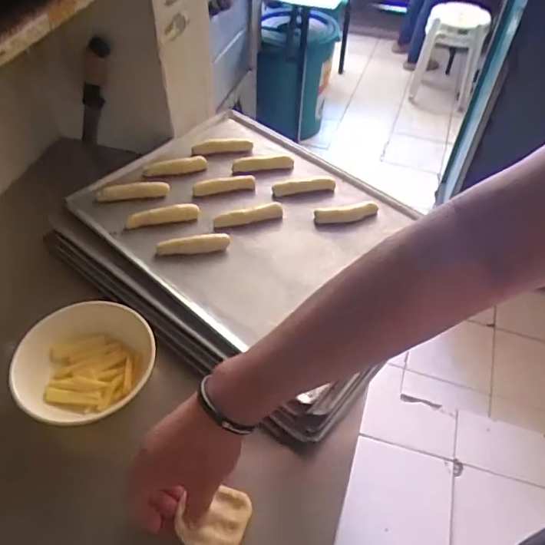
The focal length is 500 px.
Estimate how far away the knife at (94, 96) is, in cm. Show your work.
Edge pixels: (98, 35), (87, 143)
True span parallel to the image plane ≈ 17.0 cm
Apparent span = √((98 - 87)² + (143 - 35)²) = 109 px
Depth = focal length × true span / apparent span = 500 × 17.0 / 109 = 78.0 cm
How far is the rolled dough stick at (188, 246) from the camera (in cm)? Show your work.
Edge pixels: (155, 250), (230, 241)
True span parallel to the image plane ≈ 9.6 cm
Apparent span = √((230 - 155)² + (250 - 241)²) = 76 px
Depth = focal length × true span / apparent span = 500 × 9.6 / 76 = 63.2 cm
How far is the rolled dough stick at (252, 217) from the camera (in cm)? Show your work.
Edge pixels: (213, 223), (282, 209)
True span parallel to the image plane ≈ 9.5 cm
Apparent span = √((282 - 213)² + (223 - 209)²) = 70 px
Depth = focal length × true span / apparent span = 500 × 9.5 / 70 = 67.9 cm
